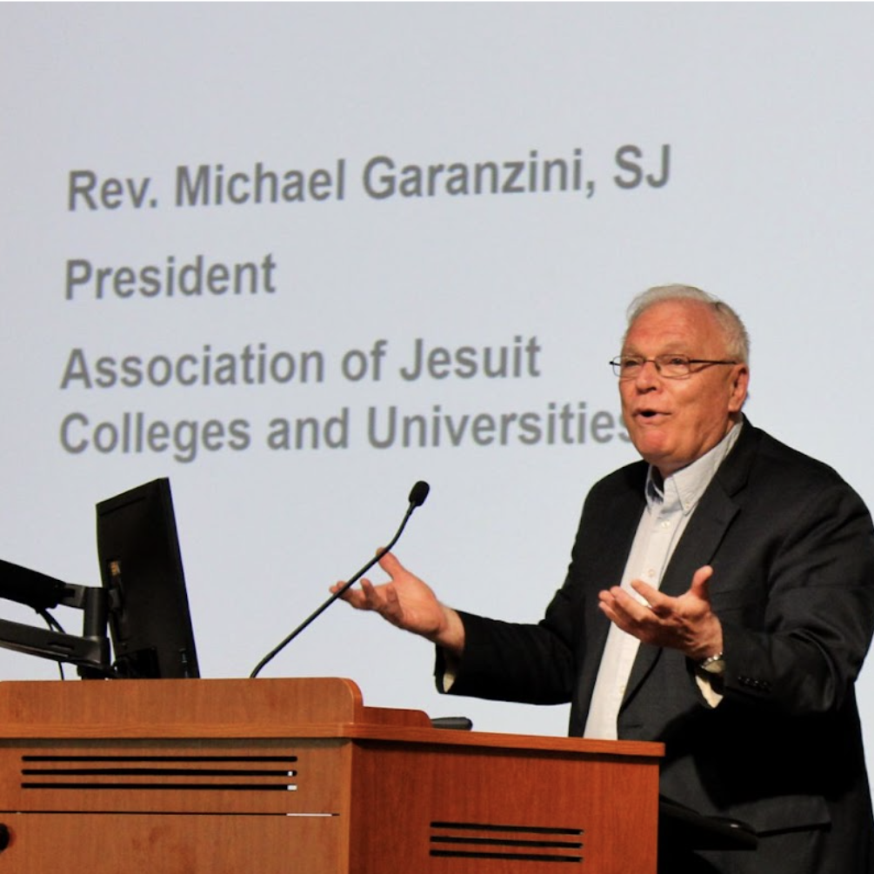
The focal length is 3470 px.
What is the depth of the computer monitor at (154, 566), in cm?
573.4
